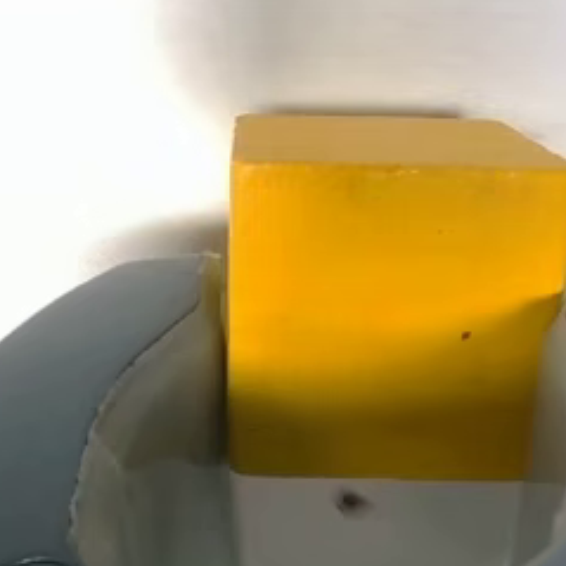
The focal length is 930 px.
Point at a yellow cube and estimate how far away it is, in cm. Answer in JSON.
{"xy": [401, 245], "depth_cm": 10.7}
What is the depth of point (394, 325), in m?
0.110
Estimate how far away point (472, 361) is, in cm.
11.1
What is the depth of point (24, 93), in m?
0.157
